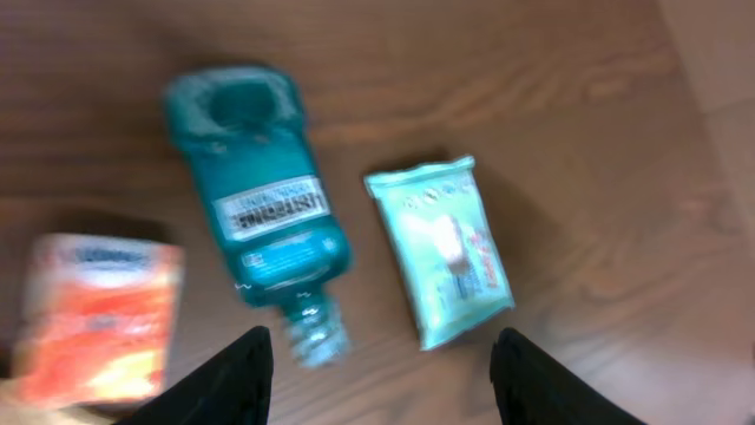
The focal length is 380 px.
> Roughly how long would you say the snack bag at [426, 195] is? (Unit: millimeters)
119
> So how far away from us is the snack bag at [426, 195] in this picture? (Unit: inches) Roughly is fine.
10
